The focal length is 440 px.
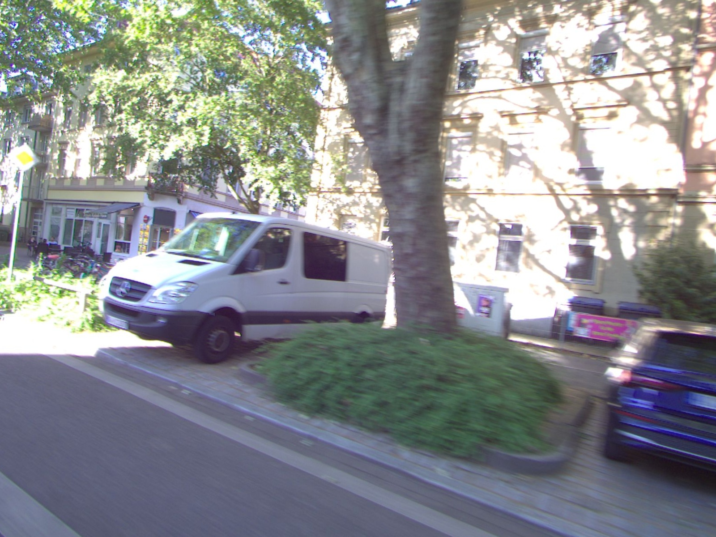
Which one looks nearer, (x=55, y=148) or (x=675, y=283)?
(x=675, y=283)

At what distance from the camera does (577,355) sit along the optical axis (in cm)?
1160

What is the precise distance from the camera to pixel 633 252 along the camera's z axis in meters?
14.0

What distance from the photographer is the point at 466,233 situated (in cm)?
1701

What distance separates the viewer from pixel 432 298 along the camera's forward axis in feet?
18.4

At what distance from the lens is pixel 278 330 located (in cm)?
725

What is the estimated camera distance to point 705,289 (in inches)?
442

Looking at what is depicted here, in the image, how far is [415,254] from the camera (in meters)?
5.55

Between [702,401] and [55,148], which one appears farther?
[55,148]

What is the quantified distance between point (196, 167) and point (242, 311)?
19682mm

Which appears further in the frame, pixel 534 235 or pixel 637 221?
pixel 534 235

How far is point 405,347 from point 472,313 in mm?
7955

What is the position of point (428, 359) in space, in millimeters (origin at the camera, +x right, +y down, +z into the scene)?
(770, 945, 4761)

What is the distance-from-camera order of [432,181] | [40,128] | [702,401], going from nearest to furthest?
[702,401] → [432,181] → [40,128]

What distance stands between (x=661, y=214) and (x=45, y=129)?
41.7m

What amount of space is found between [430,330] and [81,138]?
120 feet

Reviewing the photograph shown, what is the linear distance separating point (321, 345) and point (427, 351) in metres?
1.28

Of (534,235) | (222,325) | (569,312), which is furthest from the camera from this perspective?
(534,235)

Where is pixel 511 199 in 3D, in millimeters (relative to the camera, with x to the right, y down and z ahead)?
(5640, -2436, 16241)

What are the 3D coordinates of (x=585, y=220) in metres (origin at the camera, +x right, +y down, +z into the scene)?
(7.63, -1.54, 14.80)

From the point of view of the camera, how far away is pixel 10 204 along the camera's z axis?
39.1m

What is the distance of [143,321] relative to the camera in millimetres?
5799

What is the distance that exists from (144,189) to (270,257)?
2373 cm
